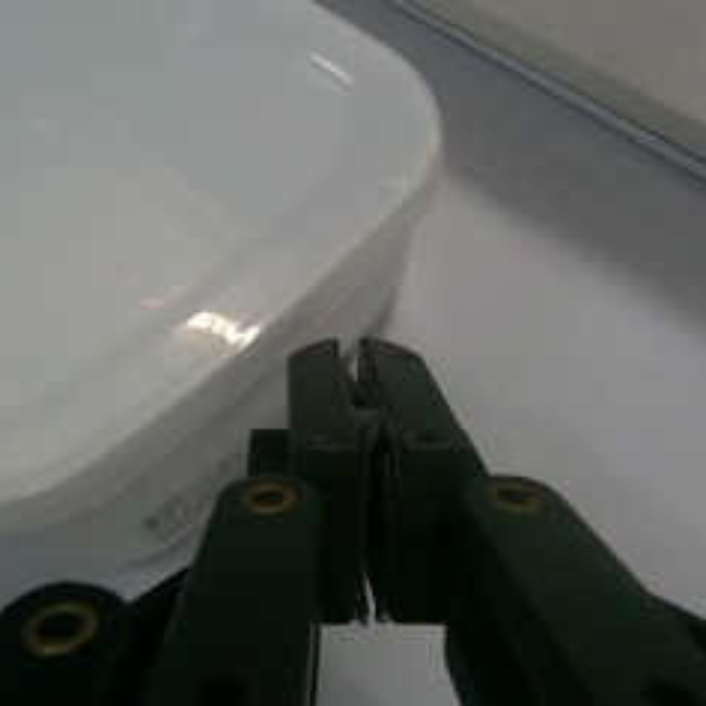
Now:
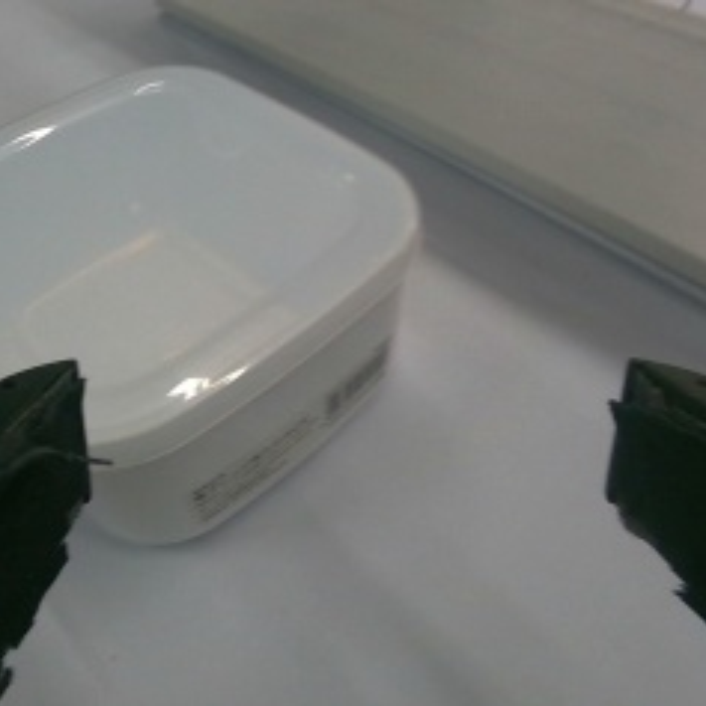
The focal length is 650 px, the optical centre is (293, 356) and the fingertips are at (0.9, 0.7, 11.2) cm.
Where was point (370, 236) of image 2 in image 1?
[382, 158]
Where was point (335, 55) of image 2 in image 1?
out of view
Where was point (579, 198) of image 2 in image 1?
[630, 87]
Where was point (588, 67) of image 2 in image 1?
out of view
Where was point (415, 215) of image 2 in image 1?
[437, 129]
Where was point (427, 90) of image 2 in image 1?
out of view
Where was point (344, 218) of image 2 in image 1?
[343, 134]
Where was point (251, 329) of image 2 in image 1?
[233, 286]
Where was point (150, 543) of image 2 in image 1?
[102, 566]
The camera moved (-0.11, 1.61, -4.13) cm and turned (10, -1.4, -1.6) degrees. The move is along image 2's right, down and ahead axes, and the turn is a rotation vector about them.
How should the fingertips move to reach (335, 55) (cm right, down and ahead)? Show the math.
Same point in image 1: out of view, so can't triangulate
Depth by eye ≈ 30.5 cm
Right of the camera ≈ 2.0 cm
Down from the camera ≈ -14.3 cm
Offset = (right, down, depth) - fingertips = (2.0, -14.3, 30.5) - (0.9, 0.7, 11.2) = (1.1, -15.0, 19.3) cm
Is that point where the fingertips would close? no
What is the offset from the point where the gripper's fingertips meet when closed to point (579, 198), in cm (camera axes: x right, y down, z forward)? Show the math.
Same point in image 1: (630, 87)
Lens distortion: small
With the camera's turn undone = (630, 87) rotated by (-10, 1.4, 1.6) degrees = (637, 219)
Disparity in x = 637 - 579 = 58 px
Pixels from centre = 637 - 293 = 344 px
Depth = (focal length * move right - pixels from centre * move ahead) / disparity = (650 * (-0.11) - 344 * (-4.13)) / 58 = (-71.5 - (-1420.72)) / 58 = 1349.22 / 58 = 23.3 cm
Right of the camera = (x - centre x) * depth / focal length = (579 - 293) * 23.3 / 650 = 10.3 cm
Down from the camera = (y - centre y) * depth / focal length = (198 - 356) * 23.3 / 650 = -5.7 cm
Offset = (right, down, depth) - fingertips = (10.3, -5.7, 23.3) - (0.9, 0.7, 11.2) = (9.4, -6.4, 12.1) cm
Is that point where the fingertips would close? no
